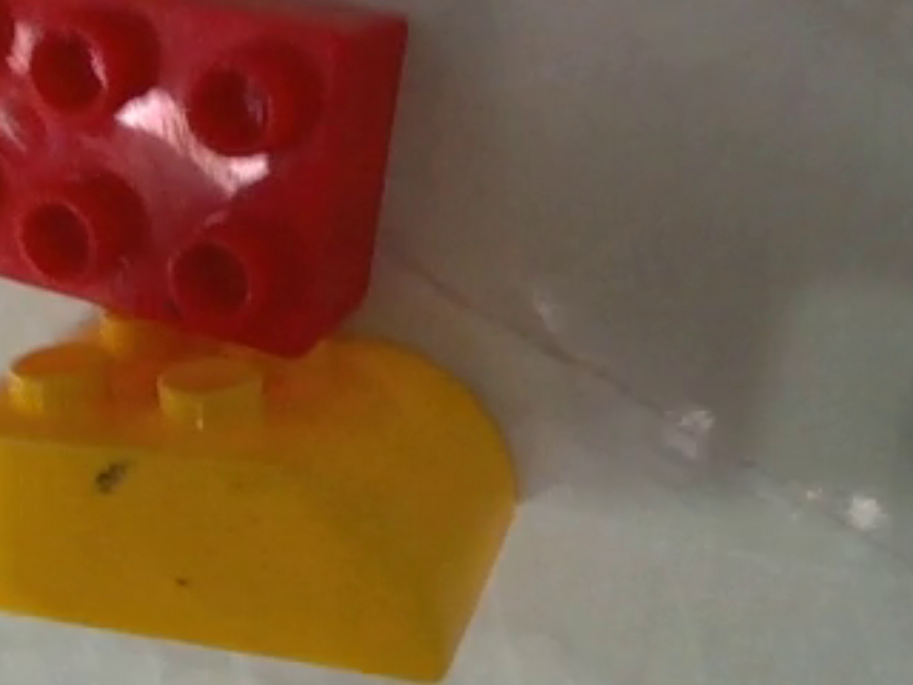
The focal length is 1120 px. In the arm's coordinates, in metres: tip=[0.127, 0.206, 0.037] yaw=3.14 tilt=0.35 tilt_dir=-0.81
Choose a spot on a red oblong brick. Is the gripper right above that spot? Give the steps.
Red oblong brick: at (72, 129)
Where the gripper would land: (493, 538)
Error right in the picture ≈ -0.039 m
Error up in the picture ≈ 0.039 m
Picture right, in the arm's axes = (cos(yaw), sin(yaw)) = (cos(3.14), sin(3.14)) = (-1.000, 0.002)
Picture up, in the arm's axes = (-sin(yaw), cos(yaw)) = (-0.002, -1.000)
Move = error right * picture right + error up * picture up = -0.039 * (-1.000, 0.002) + 0.039 * (-0.002, -1.000) = (0.039, -0.039) m
Goal = tip + move = (0.127, 0.206) + (0.039, -0.039) = (0.166, 0.167) m
Distance to move = sqrt(0.039^2 + (-0.039)^2) = 0.055 m
Lined up (within 0.02 m)? 0.055 >= 0.02, so no
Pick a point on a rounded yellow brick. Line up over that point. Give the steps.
Rounded yellow brick: at (181, 512)
Where the gripper would land: (493, 538)
Error right in the picture ≈ -0.026 m
Error up in the picture ≈ 0.006 m
Picture right, in the arm's axes = (cos(yaw), sin(yaw)) = (cos(3.14), sin(3.14)) = (-1.000, 0.002)
Picture up, in the arm's axes = (-sin(yaw), cos(yaw)) = (-0.002, -1.000)
Move = error right * picture right + error up * picture up = -0.026 * (-1.000, 0.002) + 0.006 * (-0.002, -1.000) = (0.026, -0.006) m
Goal = tip + move = (0.127, 0.206) + (0.026, -0.006) = (0.153, 0.200) m
Distance to move = sqrt(0.026^2 + (-0.006)^2) = 0.027 m
Lined up before moving (within 0.02 m)? 0.027 >= 0.02, so no
